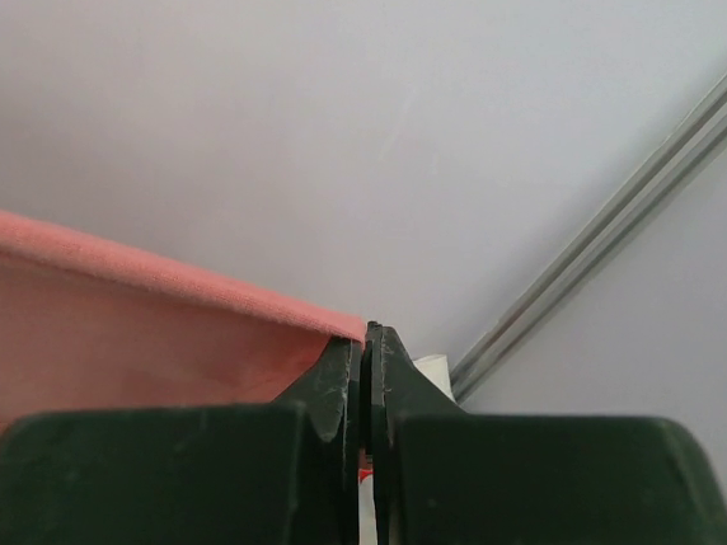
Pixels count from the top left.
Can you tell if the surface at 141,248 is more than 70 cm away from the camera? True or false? False.
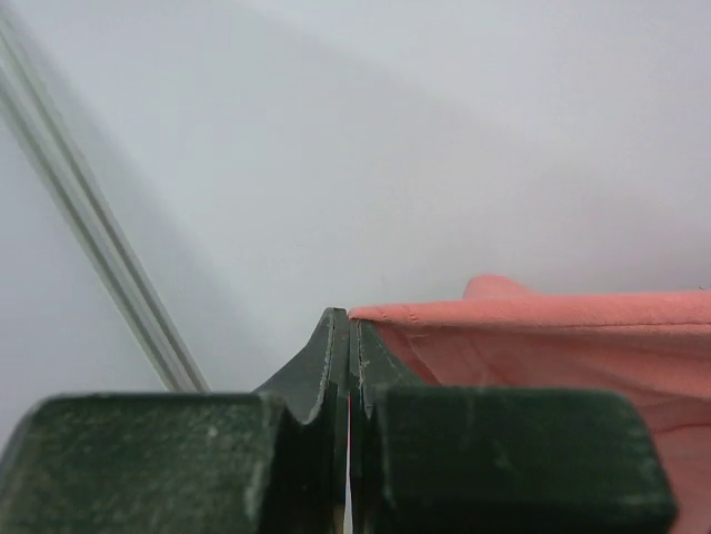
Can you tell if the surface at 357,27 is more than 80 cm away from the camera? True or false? False.
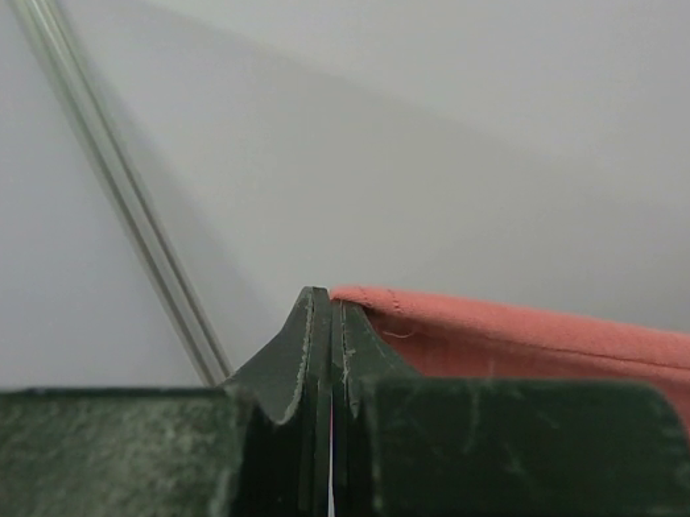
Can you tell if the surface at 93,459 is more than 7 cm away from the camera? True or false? False.
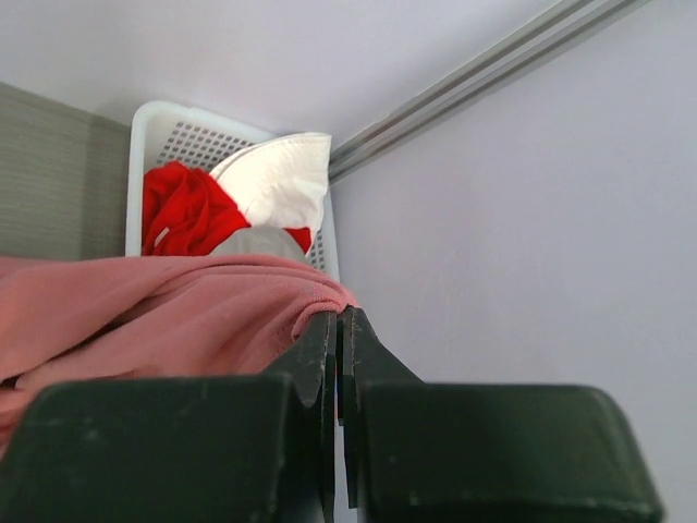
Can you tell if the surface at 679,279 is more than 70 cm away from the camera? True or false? False.
